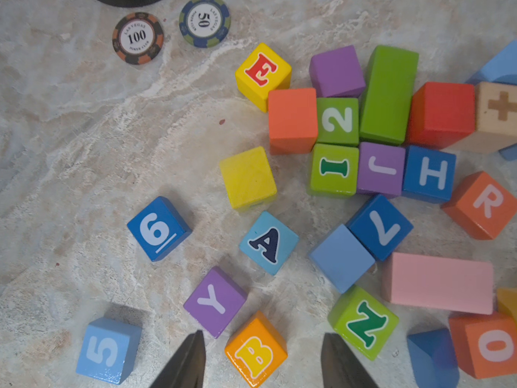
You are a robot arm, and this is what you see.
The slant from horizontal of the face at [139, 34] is 0°.
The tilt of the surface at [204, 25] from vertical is 89°.
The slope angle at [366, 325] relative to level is 1°.
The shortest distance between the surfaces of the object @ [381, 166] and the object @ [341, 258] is 0.023 metres.
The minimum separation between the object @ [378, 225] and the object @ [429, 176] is 0.010 metres.
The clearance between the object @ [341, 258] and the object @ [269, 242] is 0.011 metres.
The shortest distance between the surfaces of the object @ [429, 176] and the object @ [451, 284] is 0.032 metres.
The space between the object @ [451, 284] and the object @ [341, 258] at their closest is 0.009 metres.
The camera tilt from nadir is 10°.
